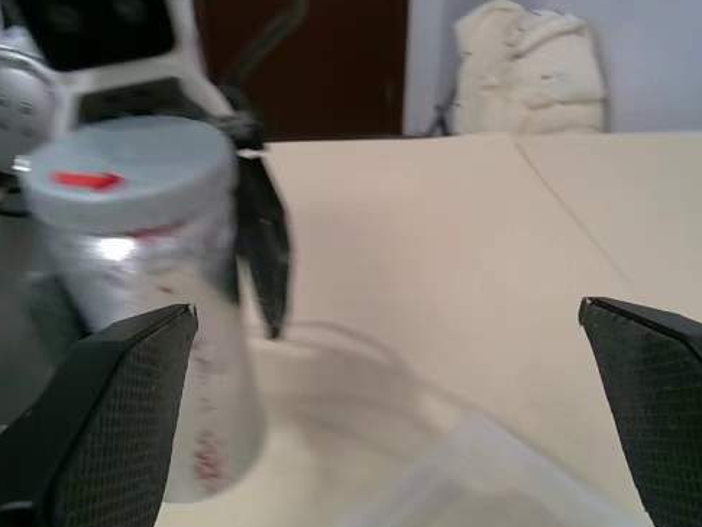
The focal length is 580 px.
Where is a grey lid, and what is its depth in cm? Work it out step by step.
Position in the image: (139, 173)
Opposite edges: (25, 192), (234, 157)
Size in the image = √((234 − 25)² + (192 − 157)²) = 212 px
Actual size ≈ 4.7 cm
Depth = focal length × actual size ÷ size in the image = 580 × 4.7 ÷ 212 = 12.9 cm
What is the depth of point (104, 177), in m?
0.130
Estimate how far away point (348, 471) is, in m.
0.305
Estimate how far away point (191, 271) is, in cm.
13.4
